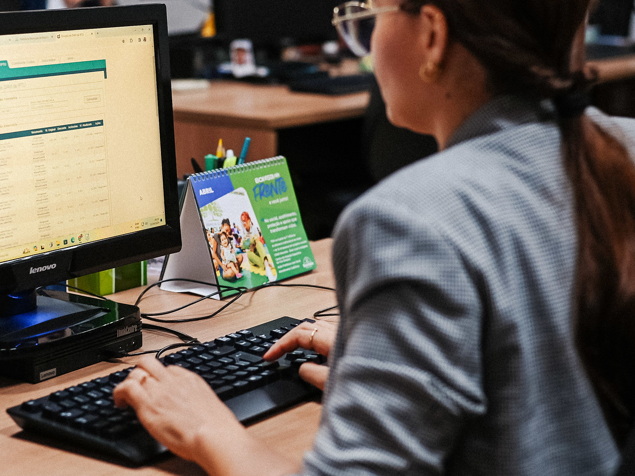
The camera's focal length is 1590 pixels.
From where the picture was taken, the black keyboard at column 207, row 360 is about 1.92 m away.
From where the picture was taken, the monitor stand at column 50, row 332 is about 1.96 m away.
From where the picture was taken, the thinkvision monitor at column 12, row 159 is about 1.91 m away.
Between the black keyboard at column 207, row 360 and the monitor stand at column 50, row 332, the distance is 0.20 m.
